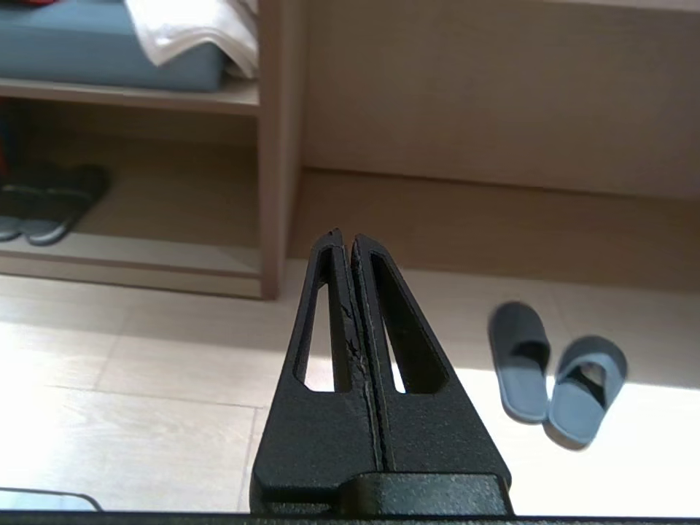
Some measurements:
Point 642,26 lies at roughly 110.8cm from the camera.
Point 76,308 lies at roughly 90.9cm from the camera.
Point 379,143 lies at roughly 130.7cm from the camera.
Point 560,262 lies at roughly 116.2cm from the camera.
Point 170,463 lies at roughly 71.2cm from the camera.
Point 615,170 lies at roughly 134.8cm from the camera.
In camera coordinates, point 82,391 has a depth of 78.0cm.
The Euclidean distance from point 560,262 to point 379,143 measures 55.4cm.
